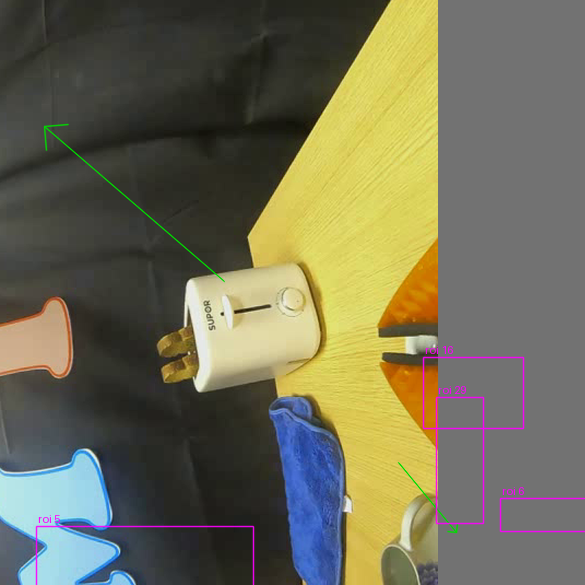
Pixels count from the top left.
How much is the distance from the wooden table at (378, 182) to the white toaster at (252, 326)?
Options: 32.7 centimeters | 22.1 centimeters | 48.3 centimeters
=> 22.1 centimeters
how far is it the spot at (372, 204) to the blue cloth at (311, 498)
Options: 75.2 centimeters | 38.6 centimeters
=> 38.6 centimeters
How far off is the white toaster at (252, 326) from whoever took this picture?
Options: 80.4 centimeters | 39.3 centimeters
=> 39.3 centimeters
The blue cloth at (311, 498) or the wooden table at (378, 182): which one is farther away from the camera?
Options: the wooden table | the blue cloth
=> the blue cloth
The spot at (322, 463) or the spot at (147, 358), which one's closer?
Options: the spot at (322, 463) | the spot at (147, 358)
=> the spot at (322, 463)
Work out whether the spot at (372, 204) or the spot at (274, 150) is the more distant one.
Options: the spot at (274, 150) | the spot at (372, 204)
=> the spot at (274, 150)
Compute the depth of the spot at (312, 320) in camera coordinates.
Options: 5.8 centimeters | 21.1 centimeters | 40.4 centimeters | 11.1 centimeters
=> 40.4 centimeters
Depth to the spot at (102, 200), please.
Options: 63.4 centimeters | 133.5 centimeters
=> 63.4 centimeters
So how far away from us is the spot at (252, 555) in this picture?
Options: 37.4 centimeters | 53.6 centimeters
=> 53.6 centimeters
